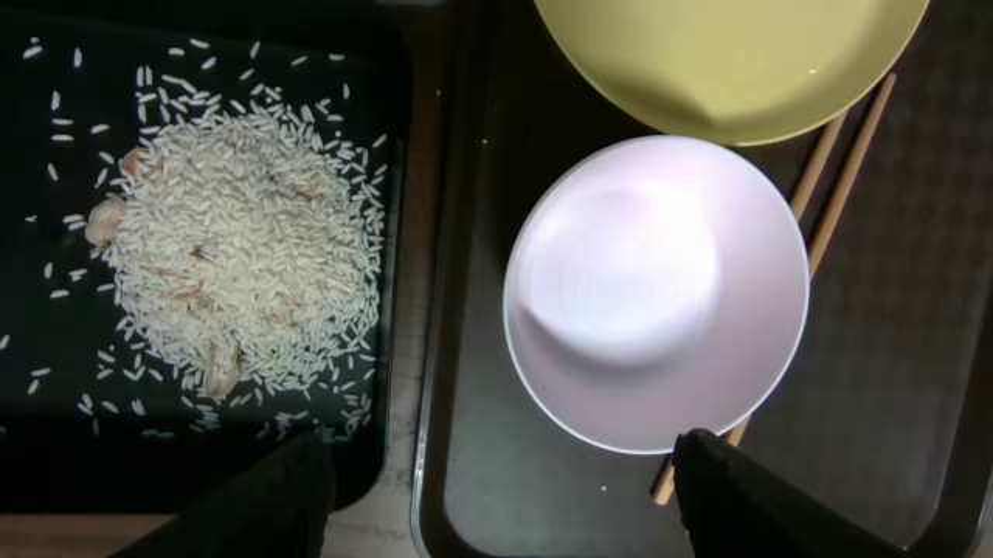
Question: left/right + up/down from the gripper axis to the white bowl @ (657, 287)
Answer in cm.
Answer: The alignment correction needed for the white bowl @ (657, 287) in the gripper's frame is 7 cm right and 3 cm down.

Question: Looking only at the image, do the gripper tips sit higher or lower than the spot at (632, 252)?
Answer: The gripper tips are lower in the image.

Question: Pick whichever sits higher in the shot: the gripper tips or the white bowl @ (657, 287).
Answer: The white bowl @ (657, 287) is higher in the shot.

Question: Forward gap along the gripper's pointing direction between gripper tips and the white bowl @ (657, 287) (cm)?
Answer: Around 14 cm to go.

